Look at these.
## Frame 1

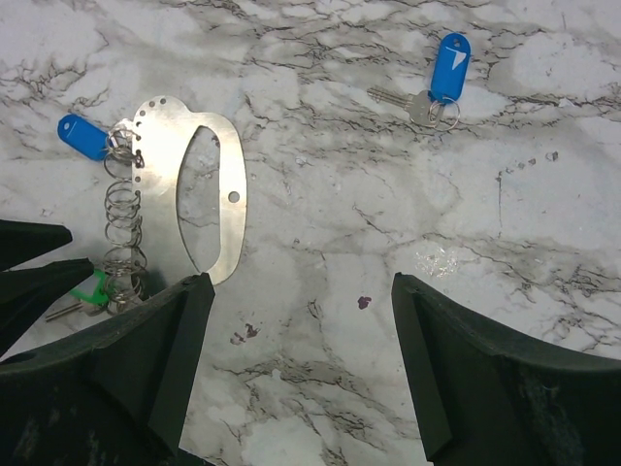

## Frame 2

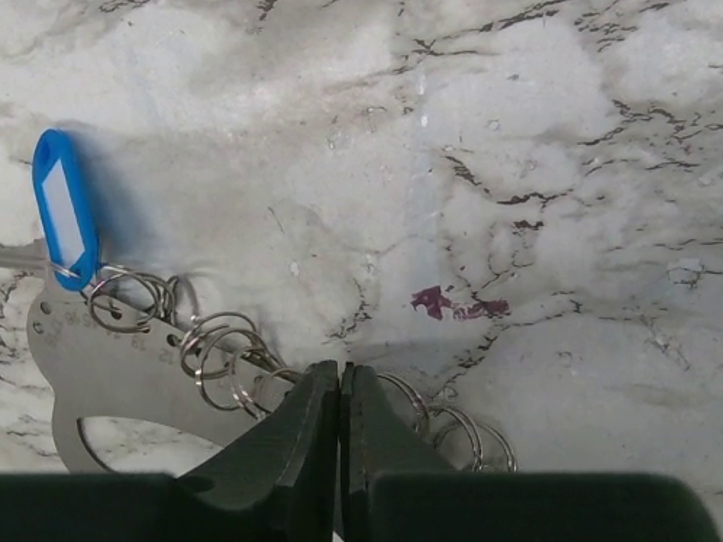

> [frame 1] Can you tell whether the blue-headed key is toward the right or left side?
right
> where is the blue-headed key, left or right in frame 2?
left
